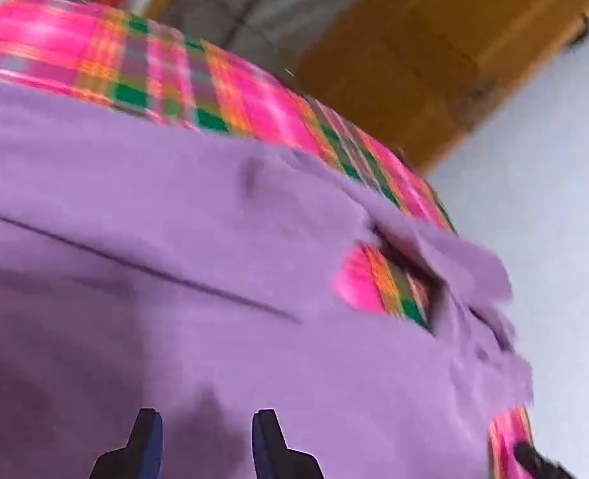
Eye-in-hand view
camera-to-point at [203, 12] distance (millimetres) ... 1534
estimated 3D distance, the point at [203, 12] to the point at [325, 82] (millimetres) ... 628
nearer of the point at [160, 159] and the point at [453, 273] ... point at [160, 159]
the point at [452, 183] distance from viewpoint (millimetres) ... 1321
